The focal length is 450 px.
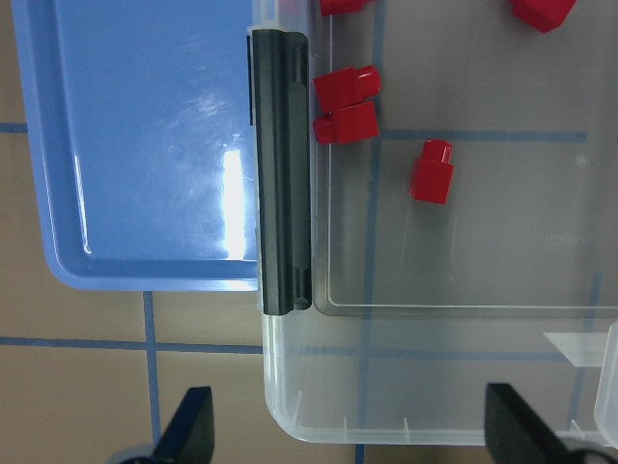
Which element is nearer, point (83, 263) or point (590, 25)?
point (590, 25)

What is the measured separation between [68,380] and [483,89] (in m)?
0.553

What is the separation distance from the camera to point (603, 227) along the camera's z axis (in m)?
0.455

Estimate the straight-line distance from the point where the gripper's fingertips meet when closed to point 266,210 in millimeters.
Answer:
148

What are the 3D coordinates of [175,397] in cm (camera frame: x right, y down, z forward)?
(-15.9, 19.1, 52.1)

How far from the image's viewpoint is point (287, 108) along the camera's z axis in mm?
272

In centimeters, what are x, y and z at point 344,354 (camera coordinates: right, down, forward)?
(3.6, 13.4, 49.7)

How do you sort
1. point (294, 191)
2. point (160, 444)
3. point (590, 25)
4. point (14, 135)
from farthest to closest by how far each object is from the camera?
point (14, 135)
point (590, 25)
point (294, 191)
point (160, 444)

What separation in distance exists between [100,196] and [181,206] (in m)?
0.084

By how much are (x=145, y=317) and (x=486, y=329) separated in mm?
374

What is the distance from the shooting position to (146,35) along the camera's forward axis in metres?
0.429

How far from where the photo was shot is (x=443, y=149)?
1.344 feet

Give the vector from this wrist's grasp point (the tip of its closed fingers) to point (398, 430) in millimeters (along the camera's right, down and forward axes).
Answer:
(51, 86, 166)

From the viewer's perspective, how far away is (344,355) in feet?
1.631

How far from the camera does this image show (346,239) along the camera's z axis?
467 mm

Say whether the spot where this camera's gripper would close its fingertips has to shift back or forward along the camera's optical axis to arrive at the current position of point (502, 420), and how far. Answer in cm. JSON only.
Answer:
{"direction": "back", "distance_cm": 2.9}

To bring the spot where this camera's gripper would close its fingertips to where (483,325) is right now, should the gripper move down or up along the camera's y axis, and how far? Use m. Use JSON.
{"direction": "down", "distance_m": 0.041}

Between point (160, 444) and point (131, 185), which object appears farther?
point (131, 185)

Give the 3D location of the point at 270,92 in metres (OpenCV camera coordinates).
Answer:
(-0.024, -0.084, 0.267)

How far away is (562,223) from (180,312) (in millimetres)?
414

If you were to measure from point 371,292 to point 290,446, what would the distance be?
0.703ft

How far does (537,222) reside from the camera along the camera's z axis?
1.497 feet

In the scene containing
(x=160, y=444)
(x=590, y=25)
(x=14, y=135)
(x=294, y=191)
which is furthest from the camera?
(x=14, y=135)

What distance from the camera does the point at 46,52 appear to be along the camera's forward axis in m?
0.424

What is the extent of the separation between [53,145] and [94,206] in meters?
0.070

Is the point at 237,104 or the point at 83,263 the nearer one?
the point at 237,104

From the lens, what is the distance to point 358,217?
1.513 feet
